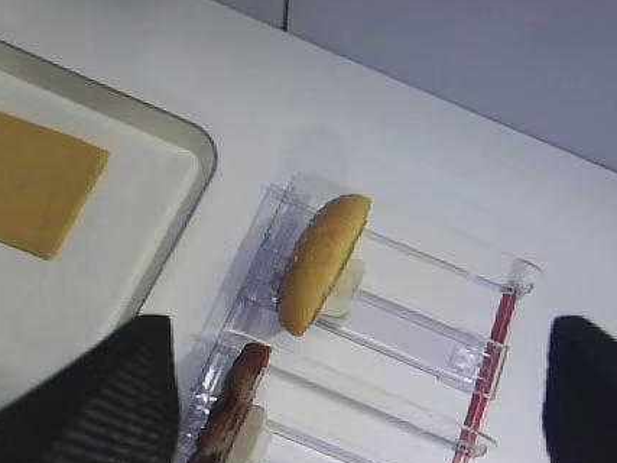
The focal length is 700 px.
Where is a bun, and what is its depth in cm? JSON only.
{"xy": [322, 262], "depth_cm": 39.0}
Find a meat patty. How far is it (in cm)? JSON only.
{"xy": [226, 423], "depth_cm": 35.5}
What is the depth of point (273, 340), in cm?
46.4
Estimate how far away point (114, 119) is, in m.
0.499
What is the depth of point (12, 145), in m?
0.480
